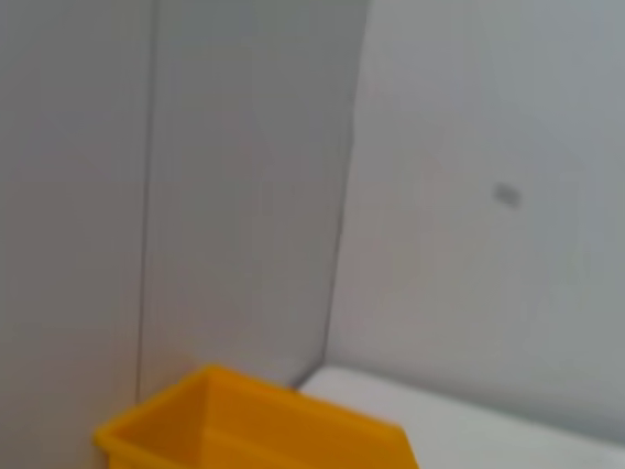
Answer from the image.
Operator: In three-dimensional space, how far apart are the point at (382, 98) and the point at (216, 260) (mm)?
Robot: about 343 mm
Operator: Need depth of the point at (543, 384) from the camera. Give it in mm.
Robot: about 818 mm
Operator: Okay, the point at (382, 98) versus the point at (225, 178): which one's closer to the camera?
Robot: the point at (225, 178)
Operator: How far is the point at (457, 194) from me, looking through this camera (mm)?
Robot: about 808 mm
